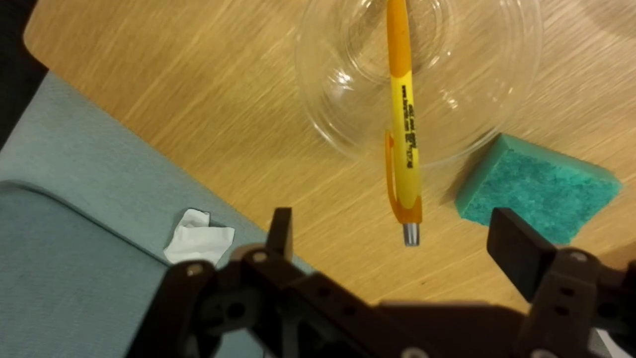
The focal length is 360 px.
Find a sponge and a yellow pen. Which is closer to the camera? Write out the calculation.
Sponge: pixel (528, 179), depth: about 23.6 cm
Yellow pen: pixel (403, 159), depth: about 16.5 cm
Depths: 16.5 < 23.6
Closer: yellow pen
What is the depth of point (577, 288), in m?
0.09
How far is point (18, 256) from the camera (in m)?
0.55
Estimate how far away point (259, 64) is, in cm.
22.9
